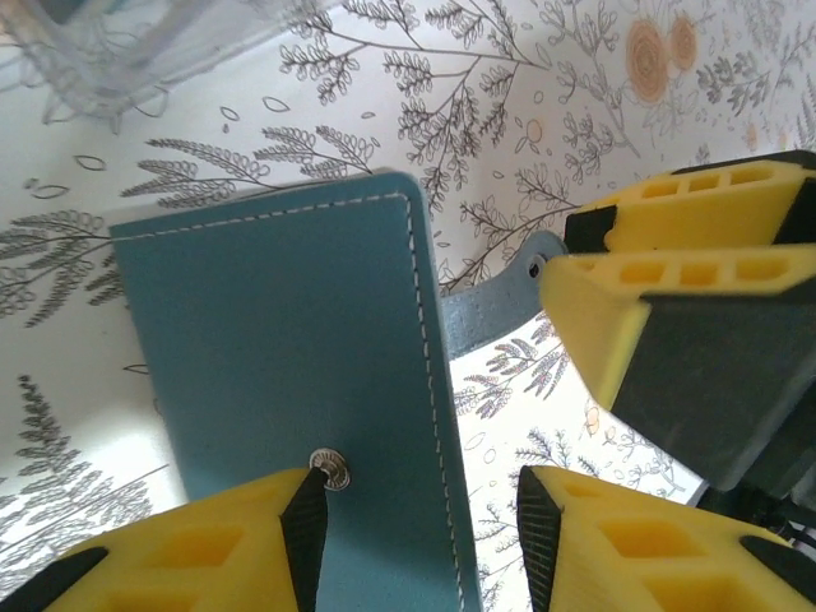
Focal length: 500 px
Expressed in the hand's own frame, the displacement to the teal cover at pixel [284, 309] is 25 mm to the left, 32 mm up and 12 mm forward.
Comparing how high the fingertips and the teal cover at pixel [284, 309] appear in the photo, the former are lower.
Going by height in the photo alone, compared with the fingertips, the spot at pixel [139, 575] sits lower.
